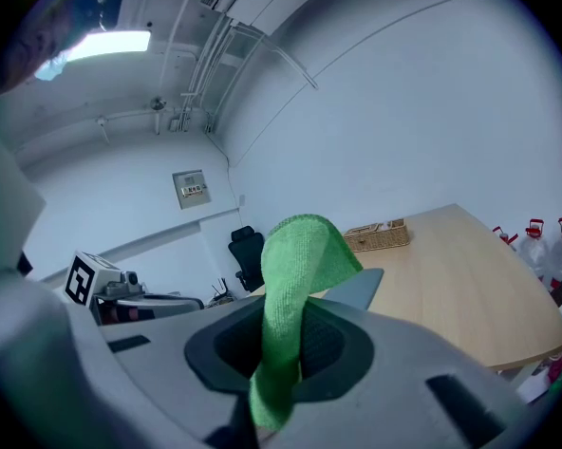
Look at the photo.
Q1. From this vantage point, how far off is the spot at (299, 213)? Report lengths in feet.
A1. 5.2 feet

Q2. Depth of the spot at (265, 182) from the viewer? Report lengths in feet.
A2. 6.1 feet

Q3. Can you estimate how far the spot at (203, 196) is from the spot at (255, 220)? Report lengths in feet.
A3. 3.0 feet

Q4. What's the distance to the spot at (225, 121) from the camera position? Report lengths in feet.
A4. 6.8 feet

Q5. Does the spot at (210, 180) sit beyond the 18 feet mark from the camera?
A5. no

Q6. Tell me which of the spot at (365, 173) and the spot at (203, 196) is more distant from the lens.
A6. the spot at (203, 196)

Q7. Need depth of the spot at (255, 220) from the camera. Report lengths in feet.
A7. 7.4 feet

